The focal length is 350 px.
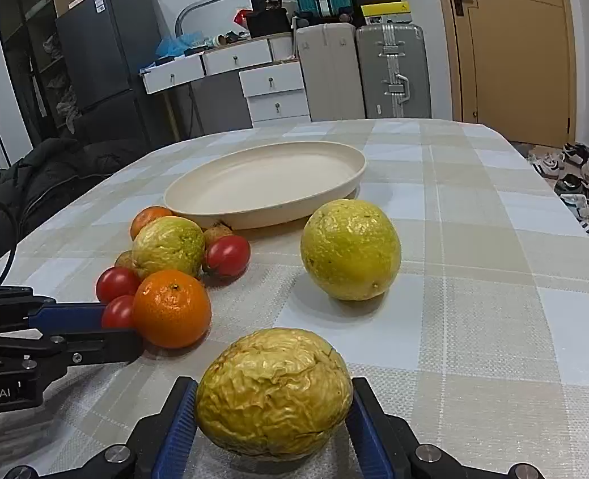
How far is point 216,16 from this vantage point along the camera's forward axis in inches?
79.26

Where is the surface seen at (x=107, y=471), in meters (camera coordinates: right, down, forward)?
(-0.043, 0.051, 0.057)

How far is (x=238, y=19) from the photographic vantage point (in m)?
1.928

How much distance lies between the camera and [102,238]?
34.3 cm

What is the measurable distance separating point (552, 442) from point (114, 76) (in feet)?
8.258

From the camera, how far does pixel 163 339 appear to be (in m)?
0.166

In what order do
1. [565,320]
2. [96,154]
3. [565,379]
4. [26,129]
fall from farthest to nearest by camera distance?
[26,129] → [96,154] → [565,320] → [565,379]

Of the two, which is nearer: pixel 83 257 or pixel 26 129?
pixel 83 257

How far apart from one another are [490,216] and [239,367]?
24.6 cm

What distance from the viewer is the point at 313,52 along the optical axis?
1.705 meters

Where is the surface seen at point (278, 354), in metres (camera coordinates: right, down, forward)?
(-0.005, 0.034, 0.100)

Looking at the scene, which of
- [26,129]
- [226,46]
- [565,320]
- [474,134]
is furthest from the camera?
[26,129]

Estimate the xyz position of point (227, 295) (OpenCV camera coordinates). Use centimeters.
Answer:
(-4.2, 3.5, 21.5)

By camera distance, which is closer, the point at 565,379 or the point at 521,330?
the point at 565,379

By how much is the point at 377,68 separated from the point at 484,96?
0.887 m

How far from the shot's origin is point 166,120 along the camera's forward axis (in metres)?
2.236

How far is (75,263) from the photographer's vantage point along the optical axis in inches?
11.96

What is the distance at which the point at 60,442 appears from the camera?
12.7 cm

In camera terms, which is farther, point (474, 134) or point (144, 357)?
point (474, 134)

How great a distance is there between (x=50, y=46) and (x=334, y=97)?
7.427 ft

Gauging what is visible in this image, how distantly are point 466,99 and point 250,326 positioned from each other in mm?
2407

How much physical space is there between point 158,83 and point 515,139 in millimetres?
2392

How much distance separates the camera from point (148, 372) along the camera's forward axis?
0.165 metres
